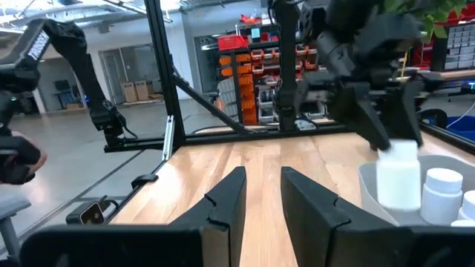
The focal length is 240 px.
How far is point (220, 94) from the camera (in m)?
2.952
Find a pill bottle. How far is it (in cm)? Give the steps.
Pixel: (398, 165)
Edge pixels: (397, 139), (399, 210)
Size in pixels = √((399 - 397)² + (210 - 139)²) = 71 px
Physical size ≈ 7.7 cm
Distance = focal length · physical size / size in pixels = 240 · 7.7 / 71 = 26.0 cm
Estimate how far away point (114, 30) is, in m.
4.804
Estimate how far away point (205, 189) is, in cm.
50.6
